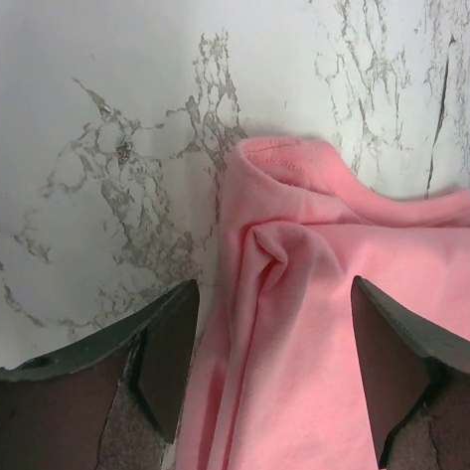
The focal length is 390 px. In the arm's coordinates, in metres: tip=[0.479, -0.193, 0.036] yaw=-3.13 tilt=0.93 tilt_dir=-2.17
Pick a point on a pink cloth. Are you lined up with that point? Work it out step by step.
Pink cloth: pixel (274, 407)
Spot straight below the gripper: (269, 287)
Offset right in the picture: about 0.004 m
Offset up in the picture: about -0.054 m
Picture right, in the arm's axes = (cos(yaw), sin(yaw)) = (cos(-3.13), sin(-3.13)) = (-1.000, -0.012)
Picture up, in the arm's axes = (-sin(yaw), cos(yaw)) = (0.012, -1.000)
Move = offset right * picture right + offset up * picture up = 0.004 * (-1.000, -0.012) + (-0.054) * (0.012, -1.000) = (-0.005, 0.054) m
New position = tip + move = (0.479, -0.193) + (-0.005, 0.054) = (0.474, -0.139) m
Distance to move = sqrt((-0.005)^2 + 0.054^2) = 0.054 m
Lined up (within 0.02 m)? 0.054 >= 0.02, so no
